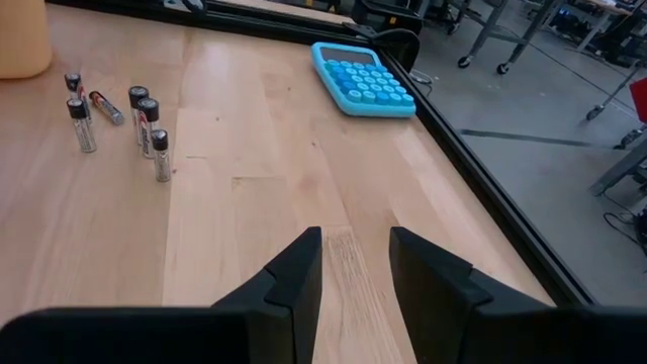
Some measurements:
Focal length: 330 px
* **remaining fingertip advance to the small dark cylindrical battery near (75,104):** 14 centimetres
* **fingertips to the calculator near (369,94):** 32 centimetres
* **shift to point the jaws at the small dark cylindrical battery near (75,104):** left 19 centimetres and up 3 centimetres
